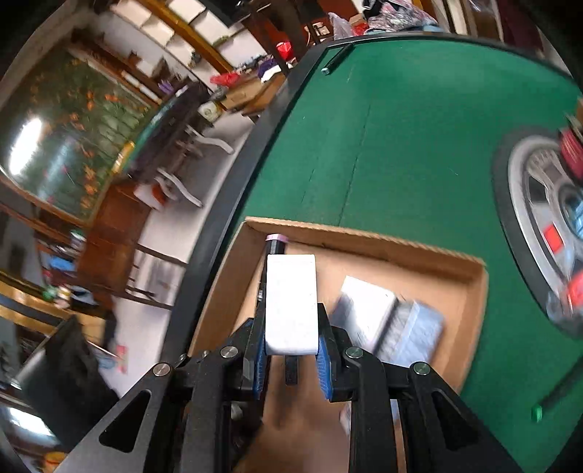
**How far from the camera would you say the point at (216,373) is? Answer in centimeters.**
6.2

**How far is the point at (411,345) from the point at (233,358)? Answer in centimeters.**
9.7

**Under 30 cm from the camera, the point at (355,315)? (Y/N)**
Y

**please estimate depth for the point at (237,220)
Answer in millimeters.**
272

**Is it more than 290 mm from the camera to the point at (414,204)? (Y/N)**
N

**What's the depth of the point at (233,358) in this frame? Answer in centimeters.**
7.2

